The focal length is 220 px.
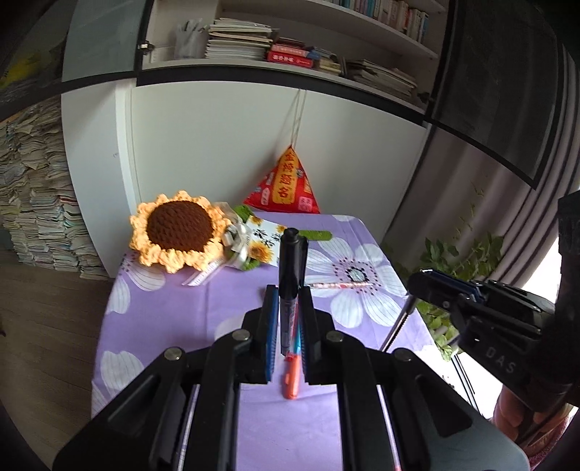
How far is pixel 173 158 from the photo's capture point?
591 mm

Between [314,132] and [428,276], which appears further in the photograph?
[314,132]

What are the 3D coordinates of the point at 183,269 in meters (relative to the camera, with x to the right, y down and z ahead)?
(-0.198, 0.061, 0.372)

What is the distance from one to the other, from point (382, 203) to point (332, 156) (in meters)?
0.35

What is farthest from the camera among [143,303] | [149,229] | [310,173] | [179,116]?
[310,173]

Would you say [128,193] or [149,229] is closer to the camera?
[149,229]

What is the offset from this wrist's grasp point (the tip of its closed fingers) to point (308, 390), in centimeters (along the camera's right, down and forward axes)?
(2.4, 17.9, 12.4)

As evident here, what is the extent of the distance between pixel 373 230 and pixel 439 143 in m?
0.52

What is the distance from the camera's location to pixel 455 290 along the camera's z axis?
4.57 inches

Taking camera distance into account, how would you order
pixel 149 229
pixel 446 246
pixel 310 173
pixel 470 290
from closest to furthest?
pixel 470 290 → pixel 149 229 → pixel 446 246 → pixel 310 173

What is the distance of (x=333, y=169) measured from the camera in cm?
75.3

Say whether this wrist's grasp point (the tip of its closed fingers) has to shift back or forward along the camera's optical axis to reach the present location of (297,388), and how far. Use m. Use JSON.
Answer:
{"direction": "forward", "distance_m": 0.120}

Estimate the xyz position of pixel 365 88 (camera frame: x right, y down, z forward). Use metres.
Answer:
(0.242, -0.488, 0.583)

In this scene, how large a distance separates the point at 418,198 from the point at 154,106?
106.7 centimetres

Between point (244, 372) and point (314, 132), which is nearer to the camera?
point (244, 372)

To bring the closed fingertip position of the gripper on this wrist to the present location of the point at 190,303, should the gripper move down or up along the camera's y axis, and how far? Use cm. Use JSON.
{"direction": "down", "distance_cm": 7.4}

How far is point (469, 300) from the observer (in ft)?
0.32

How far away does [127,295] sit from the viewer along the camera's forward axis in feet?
0.98

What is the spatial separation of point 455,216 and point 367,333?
652 millimetres

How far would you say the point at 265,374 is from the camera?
0.217ft

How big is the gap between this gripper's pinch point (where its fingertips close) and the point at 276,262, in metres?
0.28

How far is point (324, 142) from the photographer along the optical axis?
67.8 cm

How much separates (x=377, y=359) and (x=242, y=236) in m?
0.34

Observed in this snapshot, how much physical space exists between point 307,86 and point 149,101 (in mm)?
470

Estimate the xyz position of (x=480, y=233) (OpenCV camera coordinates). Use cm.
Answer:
(66.6, -1.0, 57.4)

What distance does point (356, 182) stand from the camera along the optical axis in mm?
811

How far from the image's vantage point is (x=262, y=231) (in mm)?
453
